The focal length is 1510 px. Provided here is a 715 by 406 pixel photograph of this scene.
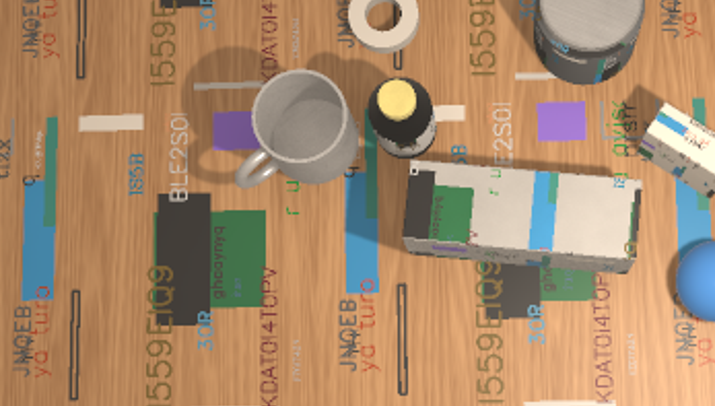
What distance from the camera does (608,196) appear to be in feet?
3.868

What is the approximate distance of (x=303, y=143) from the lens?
1.307m

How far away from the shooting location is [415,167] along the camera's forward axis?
119.8cm

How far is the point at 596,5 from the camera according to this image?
46.81 inches

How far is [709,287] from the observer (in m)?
1.194

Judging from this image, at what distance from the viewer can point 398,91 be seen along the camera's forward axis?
119.2 cm

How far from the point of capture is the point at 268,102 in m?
1.253

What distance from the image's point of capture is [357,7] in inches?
51.47
